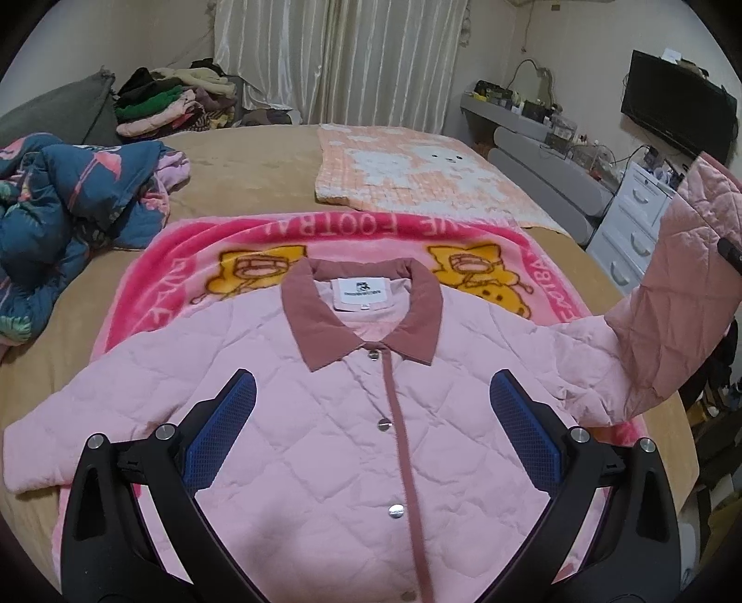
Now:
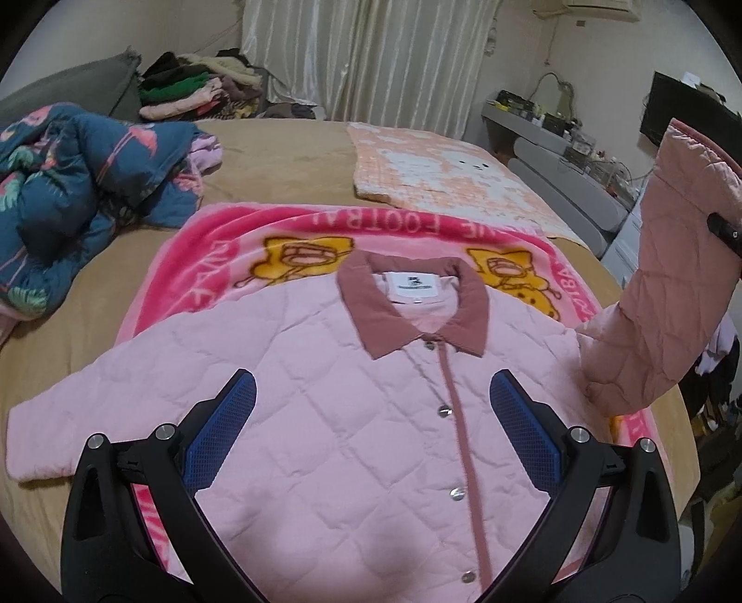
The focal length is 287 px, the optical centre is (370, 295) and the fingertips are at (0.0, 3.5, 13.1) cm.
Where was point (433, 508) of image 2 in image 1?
[368, 525]
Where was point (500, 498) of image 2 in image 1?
[444, 518]
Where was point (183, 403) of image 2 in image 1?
[137, 417]
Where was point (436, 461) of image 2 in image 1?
[372, 477]
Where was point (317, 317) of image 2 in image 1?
[259, 331]
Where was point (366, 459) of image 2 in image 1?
[300, 473]
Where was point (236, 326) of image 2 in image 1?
[184, 343]
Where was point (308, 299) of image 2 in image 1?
[251, 313]
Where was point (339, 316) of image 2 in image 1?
[280, 328]
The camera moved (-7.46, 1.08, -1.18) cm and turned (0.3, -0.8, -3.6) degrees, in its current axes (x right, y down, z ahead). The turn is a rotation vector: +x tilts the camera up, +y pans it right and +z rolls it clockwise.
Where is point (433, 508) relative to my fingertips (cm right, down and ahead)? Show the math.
In image 1: (368, 525)
Lens distortion: too large to triangulate
Depth ≈ 21.8 cm
Right of the camera ≈ 6.2 cm
Down from the camera ≈ 20.8 cm
From the fingertips = (right, down, depth) − fingertips = (6.2, 20.8, 21.8) − (0.0, 3.5, 13.1) = (6.2, 17.3, 8.7) cm
Would closing now pinch that exact spot? no
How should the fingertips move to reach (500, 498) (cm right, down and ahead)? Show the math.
In image 1: (444, 518)
Lens distortion: too large to triangulate
Depth ≈ 22.5 cm
Right of the camera ≈ 13.9 cm
Down from the camera ≈ 21.7 cm
From the fingertips = (right, down, depth) − fingertips = (13.9, 21.7, 22.5) − (0.0, 3.5, 13.1) = (13.9, 18.2, 9.4) cm
Would closing now pinch that exact spot? no
